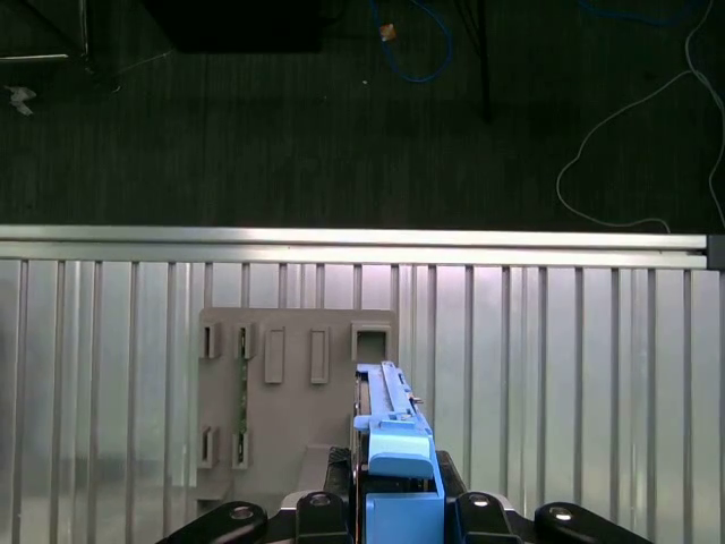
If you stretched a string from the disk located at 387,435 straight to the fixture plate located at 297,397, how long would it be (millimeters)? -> 353mm
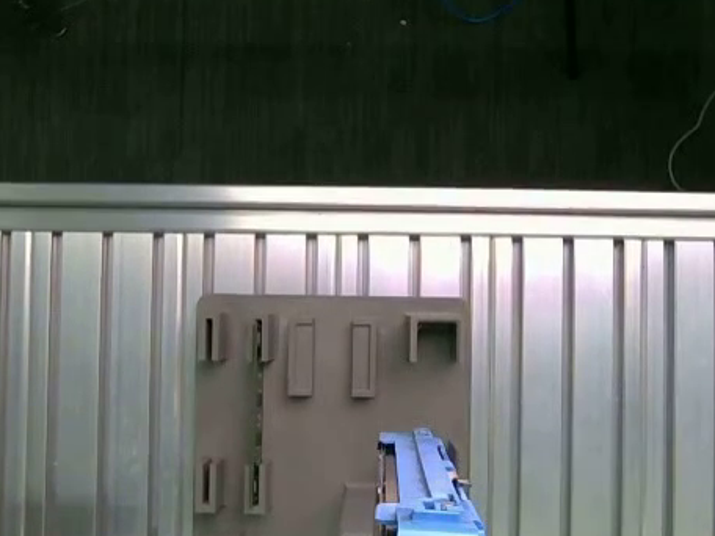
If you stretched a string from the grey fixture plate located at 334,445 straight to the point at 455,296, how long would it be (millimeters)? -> 144mm
